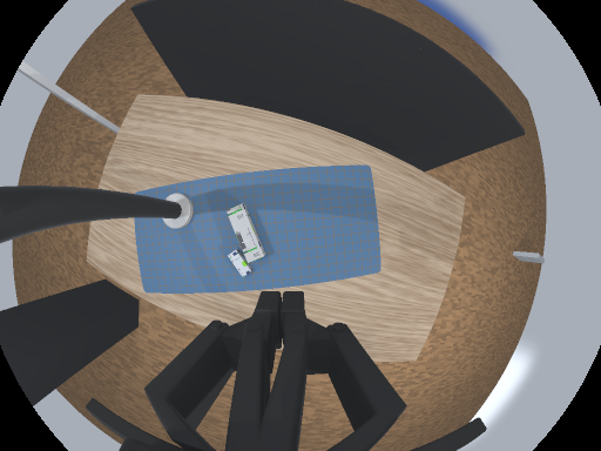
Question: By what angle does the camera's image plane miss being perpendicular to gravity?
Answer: Roughly 6°

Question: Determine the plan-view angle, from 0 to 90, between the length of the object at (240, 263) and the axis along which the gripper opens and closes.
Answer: Roughly 57°

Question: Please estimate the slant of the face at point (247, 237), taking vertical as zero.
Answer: Roughly 89°

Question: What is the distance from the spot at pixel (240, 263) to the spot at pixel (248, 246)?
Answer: Roughly 2 inches

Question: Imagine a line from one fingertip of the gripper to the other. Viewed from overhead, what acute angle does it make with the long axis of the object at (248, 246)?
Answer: Roughly 68°

